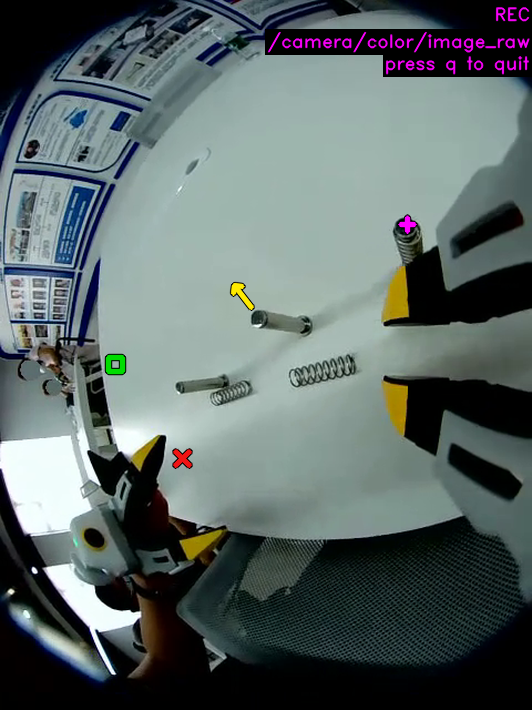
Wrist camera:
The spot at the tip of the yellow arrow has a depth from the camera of 24 cm.
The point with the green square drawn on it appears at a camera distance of 52 cm.
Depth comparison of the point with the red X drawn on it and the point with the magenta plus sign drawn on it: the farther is the point with the red X drawn on it.
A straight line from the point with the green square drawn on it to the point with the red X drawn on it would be 37 cm long.
